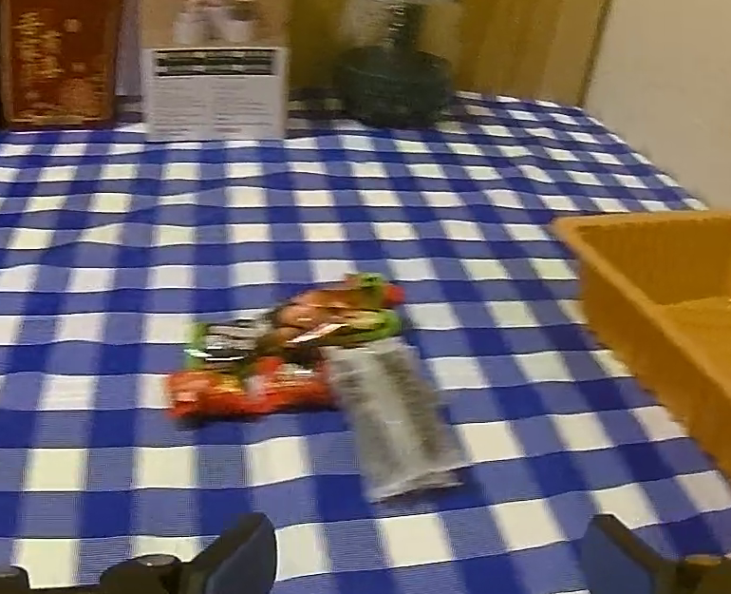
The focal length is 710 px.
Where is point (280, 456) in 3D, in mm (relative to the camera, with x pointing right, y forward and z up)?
(-42, 336, -76)

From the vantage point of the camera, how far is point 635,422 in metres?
0.378

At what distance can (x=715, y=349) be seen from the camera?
0.449m

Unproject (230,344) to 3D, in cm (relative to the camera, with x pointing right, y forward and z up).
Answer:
(-7.4, 38.1, -2.5)

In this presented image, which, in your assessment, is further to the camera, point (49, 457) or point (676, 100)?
point (676, 100)

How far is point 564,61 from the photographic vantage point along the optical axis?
2.756ft

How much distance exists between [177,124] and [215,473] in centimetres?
40.8

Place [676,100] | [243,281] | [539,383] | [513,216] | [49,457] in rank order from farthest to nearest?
[676,100] → [513,216] → [243,281] → [539,383] → [49,457]

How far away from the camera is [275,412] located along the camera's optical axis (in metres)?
0.360

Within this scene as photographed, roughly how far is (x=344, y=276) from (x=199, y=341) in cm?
12.5

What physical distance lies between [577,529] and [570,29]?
68.8 centimetres

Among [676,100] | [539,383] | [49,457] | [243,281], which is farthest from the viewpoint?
[676,100]

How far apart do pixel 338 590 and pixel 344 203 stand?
0.349m

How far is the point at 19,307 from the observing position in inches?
16.09

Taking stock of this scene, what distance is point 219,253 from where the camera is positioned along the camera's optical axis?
0.486 m

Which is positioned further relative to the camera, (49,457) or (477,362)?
(477,362)

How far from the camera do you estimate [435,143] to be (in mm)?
694

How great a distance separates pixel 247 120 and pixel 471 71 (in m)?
0.315

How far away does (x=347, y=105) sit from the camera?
2.343 ft

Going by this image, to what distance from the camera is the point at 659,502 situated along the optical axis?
12.90 inches

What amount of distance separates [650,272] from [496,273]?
0.110m

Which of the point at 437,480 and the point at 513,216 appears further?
the point at 513,216

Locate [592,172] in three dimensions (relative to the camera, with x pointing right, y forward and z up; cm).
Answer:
(22.8, 68.9, 12.9)
